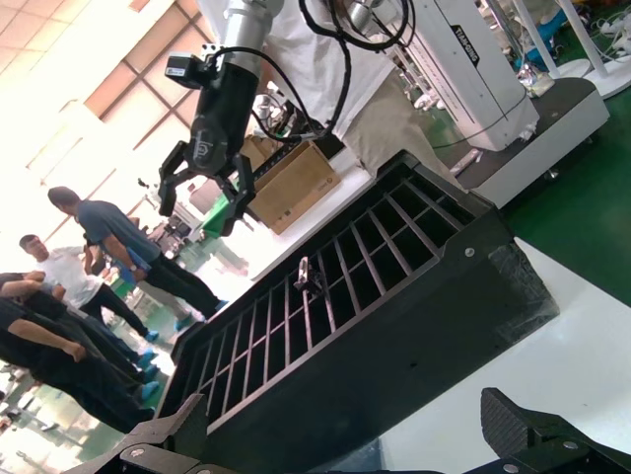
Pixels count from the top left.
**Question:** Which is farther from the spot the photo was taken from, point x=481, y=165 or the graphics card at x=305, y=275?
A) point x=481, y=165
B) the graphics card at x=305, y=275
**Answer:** A

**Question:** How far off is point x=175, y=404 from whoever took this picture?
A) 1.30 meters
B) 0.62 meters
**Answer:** B

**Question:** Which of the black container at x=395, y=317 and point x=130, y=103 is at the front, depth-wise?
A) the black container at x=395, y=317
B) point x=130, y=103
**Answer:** A

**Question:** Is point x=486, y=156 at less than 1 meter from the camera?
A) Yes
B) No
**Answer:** B

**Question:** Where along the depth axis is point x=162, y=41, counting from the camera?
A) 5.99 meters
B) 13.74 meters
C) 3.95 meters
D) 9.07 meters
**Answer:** A

